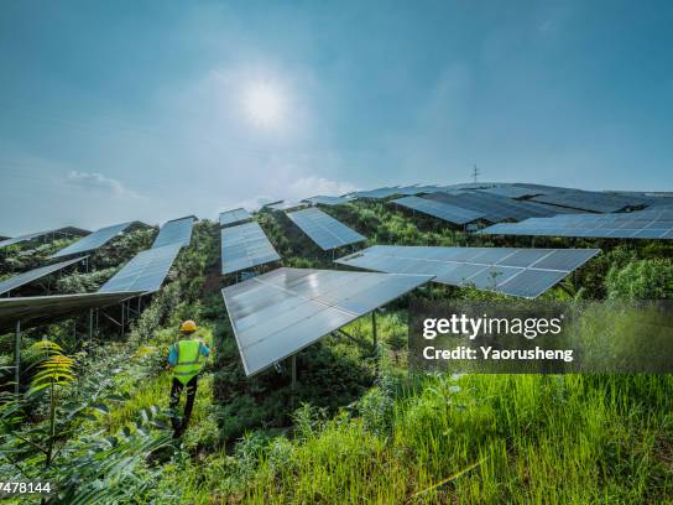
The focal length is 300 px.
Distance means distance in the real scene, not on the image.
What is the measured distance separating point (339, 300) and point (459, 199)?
23346 mm

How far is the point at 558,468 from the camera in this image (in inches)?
93.1

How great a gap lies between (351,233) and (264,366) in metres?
13.7

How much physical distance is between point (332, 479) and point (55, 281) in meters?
17.6

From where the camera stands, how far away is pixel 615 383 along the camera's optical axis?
3.14m

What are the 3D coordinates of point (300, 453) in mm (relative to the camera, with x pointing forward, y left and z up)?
(3158, 384, -2122)

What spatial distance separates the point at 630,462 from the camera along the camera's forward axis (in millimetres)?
2339

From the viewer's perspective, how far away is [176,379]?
614cm

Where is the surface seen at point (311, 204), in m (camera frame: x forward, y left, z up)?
(29.82, 2.52, 4.72)

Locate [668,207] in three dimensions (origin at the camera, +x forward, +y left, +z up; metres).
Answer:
(23.54, -26.51, 3.59)

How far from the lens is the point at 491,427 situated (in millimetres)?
2943

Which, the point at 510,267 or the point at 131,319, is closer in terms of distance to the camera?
the point at 510,267

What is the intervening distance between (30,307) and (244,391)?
4279 mm

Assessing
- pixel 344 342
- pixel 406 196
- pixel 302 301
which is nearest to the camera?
pixel 302 301

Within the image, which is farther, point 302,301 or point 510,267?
point 510,267

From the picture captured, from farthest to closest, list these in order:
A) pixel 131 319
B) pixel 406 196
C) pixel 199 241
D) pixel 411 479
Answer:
pixel 406 196 → pixel 199 241 → pixel 131 319 → pixel 411 479

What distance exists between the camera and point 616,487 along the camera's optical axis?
2.13 meters

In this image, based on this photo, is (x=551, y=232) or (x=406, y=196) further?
(x=406, y=196)

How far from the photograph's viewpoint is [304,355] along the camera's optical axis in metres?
7.66

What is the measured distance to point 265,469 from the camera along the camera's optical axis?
3.02m

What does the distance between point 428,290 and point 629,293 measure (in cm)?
741

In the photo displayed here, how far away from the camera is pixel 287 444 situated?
3.43 meters

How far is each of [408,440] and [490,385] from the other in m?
1.15
